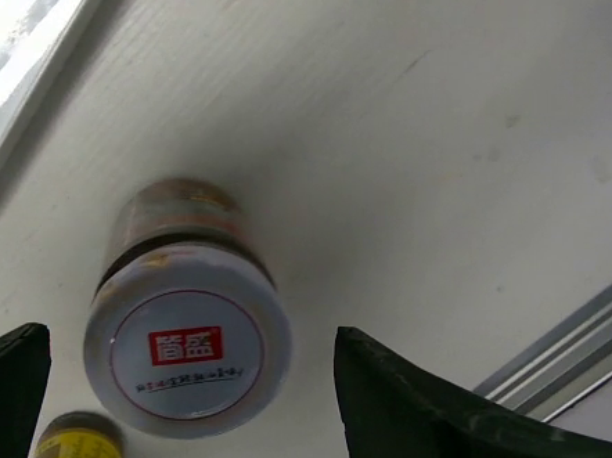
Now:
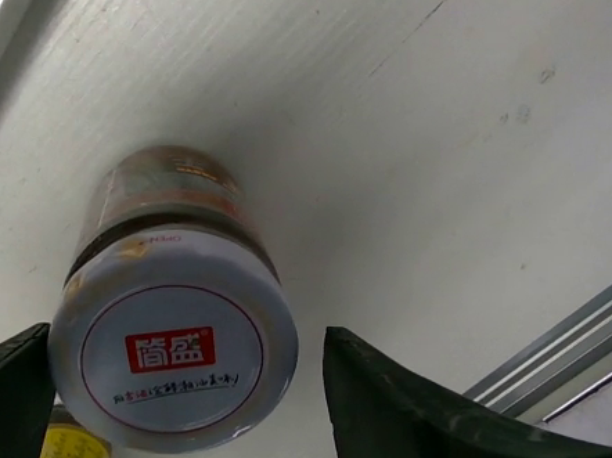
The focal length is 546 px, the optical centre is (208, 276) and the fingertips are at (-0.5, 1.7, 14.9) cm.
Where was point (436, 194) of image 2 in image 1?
[419, 223]
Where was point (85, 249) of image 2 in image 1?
[114, 262]
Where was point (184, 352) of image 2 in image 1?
[197, 347]
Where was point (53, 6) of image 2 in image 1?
[87, 59]
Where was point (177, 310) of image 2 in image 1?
[192, 312]
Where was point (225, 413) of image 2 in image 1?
[230, 402]
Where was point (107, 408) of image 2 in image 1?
[130, 396]
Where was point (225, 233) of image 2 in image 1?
[230, 248]
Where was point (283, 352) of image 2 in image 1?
[280, 349]
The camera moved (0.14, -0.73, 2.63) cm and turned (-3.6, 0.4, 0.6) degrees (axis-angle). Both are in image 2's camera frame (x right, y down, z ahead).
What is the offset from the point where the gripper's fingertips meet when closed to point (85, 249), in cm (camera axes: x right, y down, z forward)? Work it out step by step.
Same point in image 1: (114, 262)
Lens distortion: small
Without the rotation = (114, 262) rotated by (3.6, -0.4, -0.6) degrees = (109, 229)
Shift in x = 109 − 85 = 24 px
Pixels from centre = 109 − 208 = -99 px
Depth = (focal length × move right − pixels from centre × move ahead) ÷ shift = (546 × 0.14 − (-99) × 2.63) ÷ 24 = (76.44 − (-260.37)) ÷ 24 = 336.81 ÷ 24 = 14.0 cm
Right of the camera = (x − centre x) × depth ÷ focal length = (85 − 208) × 14.0 ÷ 546 = -3.2 cm
Down from the camera = (y − centre y) × depth ÷ focal length = (249 − 276) × 14.0 ÷ 546 = -0.7 cm
Offset = (right, down, depth) − fingertips = (-3.2, -0.7, 14.0) − (-0.5, 1.7, 14.9) = (-2.7, -2.4, -0.9) cm
Between the fingers? no
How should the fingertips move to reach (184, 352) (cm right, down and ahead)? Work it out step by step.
Same point in image 1: (197, 347)
Lens distortion: small
Without the rotation = (197, 347) rotated by (3.6, -0.4, -0.6) degrees = (194, 312)
Shift in y = 312 − 352 = -40 px
Pixels from centre = 312 − 276 = 36 px
Depth = (focal length × move down − pixels from centre × move ahead) ÷ shift = (546 × (-0.73) − 36 × 2.63) ÷ (-40) = (-398.58 − 94.68) ÷ (-40) = -493.26 ÷ (-40) = 12.3 cm
Right of the camera = (x − centre x) × depth ÷ focal length = (184 − 208) × 12.3 ÷ 546 = -0.5 cm
Down from the camera = (y − centre y) × depth ÷ focal length = (352 − 276) × 12.3 ÷ 546 = 1.7 cm
Offset = (right, down, depth) − fingertips = (-0.5, 1.7, 12.3) − (-0.5, 1.7, 14.9) = (0.0, 0.0, -2.6) cm
Between the fingers? no
